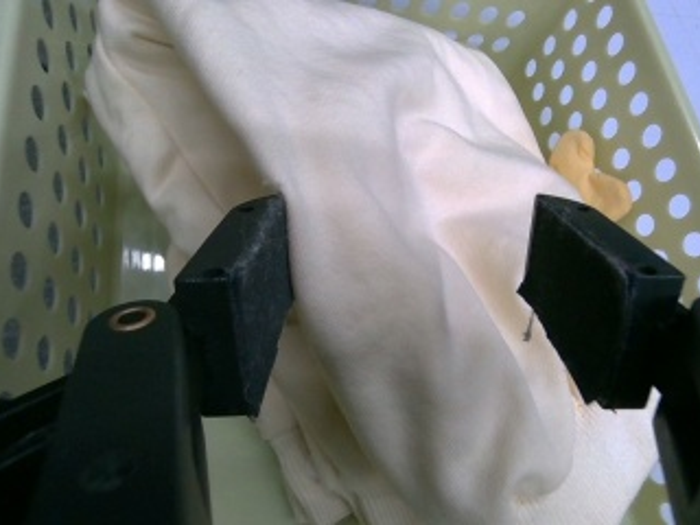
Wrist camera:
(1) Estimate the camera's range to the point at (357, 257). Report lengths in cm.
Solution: 12.0 cm
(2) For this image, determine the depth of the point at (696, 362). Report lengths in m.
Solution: 0.068 m
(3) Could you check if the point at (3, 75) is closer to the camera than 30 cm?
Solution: yep
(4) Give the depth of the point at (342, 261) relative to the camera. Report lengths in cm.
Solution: 11.6 cm
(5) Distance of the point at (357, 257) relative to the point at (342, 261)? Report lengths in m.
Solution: 0.006 m
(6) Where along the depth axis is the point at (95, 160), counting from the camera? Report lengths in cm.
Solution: 19.5 cm
